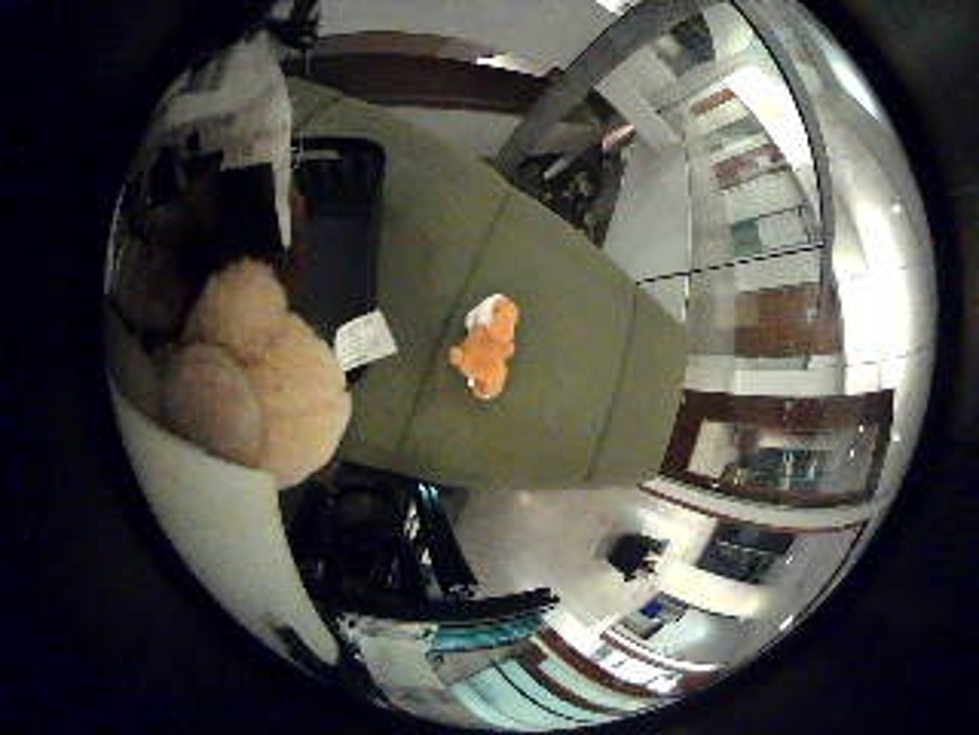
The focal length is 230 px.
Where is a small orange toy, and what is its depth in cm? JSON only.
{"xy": [484, 344], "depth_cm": 41.5}
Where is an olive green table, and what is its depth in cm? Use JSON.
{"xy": [521, 246], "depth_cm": 56.2}
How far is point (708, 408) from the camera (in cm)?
149.3
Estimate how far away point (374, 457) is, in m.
0.361
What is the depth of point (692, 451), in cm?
141.0
